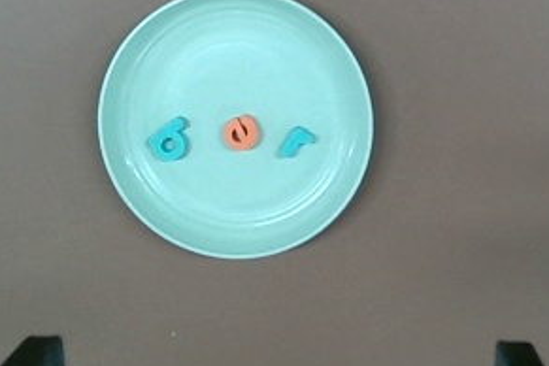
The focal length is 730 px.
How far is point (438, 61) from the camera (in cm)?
54.8
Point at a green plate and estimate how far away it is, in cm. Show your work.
Pixel: (219, 55)
Edge pixels: (99, 122), (372, 122)
Size in the image = 372 - 99 = 273 px
True size ≈ 19.9 cm
Depth = focal length × true size / size in the image = 730 × 19.9 / 273 = 53.2 cm
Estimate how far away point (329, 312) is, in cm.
57.1
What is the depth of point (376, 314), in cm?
57.1
